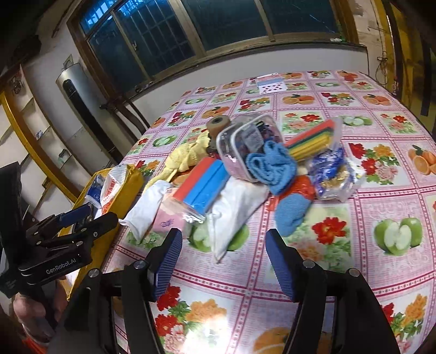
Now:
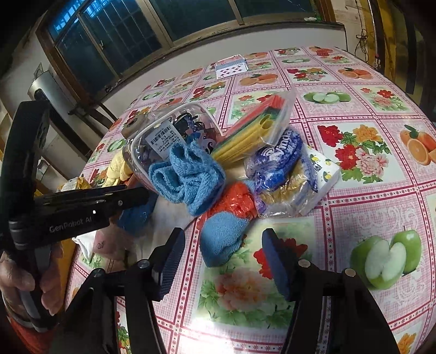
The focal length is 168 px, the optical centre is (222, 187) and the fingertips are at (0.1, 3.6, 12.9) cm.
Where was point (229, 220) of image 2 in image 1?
[300, 199]
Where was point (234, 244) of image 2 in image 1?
[300, 218]
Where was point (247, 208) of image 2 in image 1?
[312, 192]
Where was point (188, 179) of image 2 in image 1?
[276, 167]
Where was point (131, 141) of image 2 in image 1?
[226, 134]
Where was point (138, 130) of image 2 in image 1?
[227, 127]
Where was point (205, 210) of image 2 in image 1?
[282, 191]
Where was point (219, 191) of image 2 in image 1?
[292, 179]
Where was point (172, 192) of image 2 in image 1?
[265, 174]
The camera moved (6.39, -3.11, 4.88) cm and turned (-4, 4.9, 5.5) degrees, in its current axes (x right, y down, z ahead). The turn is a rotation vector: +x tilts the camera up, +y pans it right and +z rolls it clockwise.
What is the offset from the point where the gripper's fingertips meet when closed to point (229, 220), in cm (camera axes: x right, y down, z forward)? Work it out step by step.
Same point in image 1: (300, 199)
Lens distortion: too large to triangulate
Estimated depth ≈ 12.3 cm
Right of the camera = (x - centre x) × depth / focal length = (229 - 222) × 12.3 / 168 = 0.5 cm
Down from the camera = (y - centre y) × depth / focal length = (220 - 187) × 12.3 / 168 = 2.4 cm
From the fingertips = (right, down, depth) - fingertips = (0.5, 2.4, 12.3) - (0.1, 3.6, 12.9) = (0.4, -1.2, -0.6) cm
Would the fingertips close on that exact spot? maybe
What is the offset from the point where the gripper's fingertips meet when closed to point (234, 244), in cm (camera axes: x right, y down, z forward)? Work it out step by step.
Same point in image 1: (300, 218)
Lens distortion: too large to triangulate
Estimated depth ≈ 13.1 cm
Right of the camera ≈ 1.0 cm
Down from the camera ≈ 4.6 cm
From the fingertips = (right, down, depth) - fingertips = (1.0, 4.6, 13.1) - (0.1, 3.6, 12.9) = (0.9, 1.0, 0.2) cm
Would the fingertips close on that exact spot? yes
